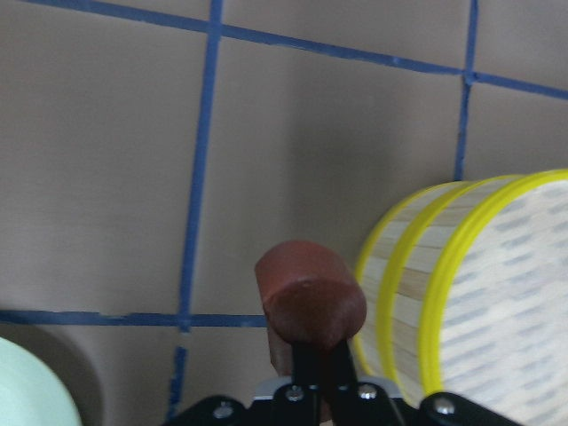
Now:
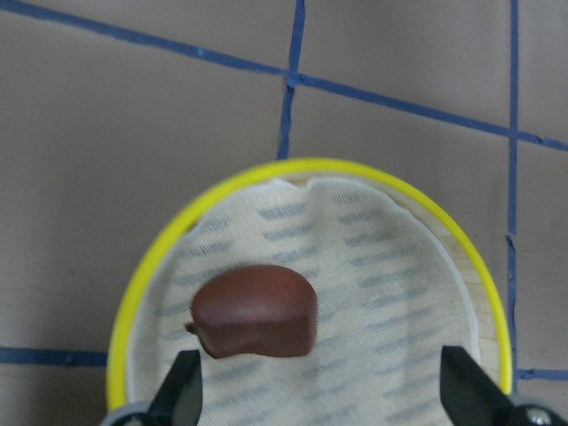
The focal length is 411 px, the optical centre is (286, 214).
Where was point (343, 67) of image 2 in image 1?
[509, 62]
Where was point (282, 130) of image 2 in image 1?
[462, 125]
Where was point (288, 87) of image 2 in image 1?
[466, 85]
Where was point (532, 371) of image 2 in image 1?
out of view
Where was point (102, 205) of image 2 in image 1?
[332, 201]
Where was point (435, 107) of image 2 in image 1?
out of view
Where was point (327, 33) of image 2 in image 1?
[495, 31]
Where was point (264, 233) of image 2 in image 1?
[504, 227]
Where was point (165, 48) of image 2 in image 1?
[368, 60]
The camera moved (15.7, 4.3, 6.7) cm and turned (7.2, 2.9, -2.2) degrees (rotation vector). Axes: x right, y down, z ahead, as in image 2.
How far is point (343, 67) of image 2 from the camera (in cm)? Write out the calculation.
Same point in image 1: (509, 62)
Lens distortion: small
Corrected for the turn = (509, 62) rotated by (-7.2, -2.9, 2.2) degrees = (480, 129)
Shift in x = 480 - 343 = 137 px
Pixels from centre = 480 - 286 = 194 px
Depth = (focal length × move right - pixels from centre × move ahead) / shift = (411 × 15.7 - 194 × 6.7) / 137 = (6452.7 - 1299.8) / 137 = 5152.9 / 137 = 37.6 cm
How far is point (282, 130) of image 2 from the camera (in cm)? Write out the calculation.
Same point in image 1: (462, 125)
Lens distortion: small
Corrected for the turn = (462, 125) rotated by (-7.2, -2.9, 2.2) degrees = (437, 185)
Shift in x = 437 - 282 = 155 px
Pixels from centre = 437 - 286 = 151 px
Depth = (focal length × move right - pixels from centre × move ahead) / shift = (411 × 15.7 - 151 × 6.7) / 155 = (6452.7 - 1011.7) / 155 = 5441 / 155 = 35.1 cm
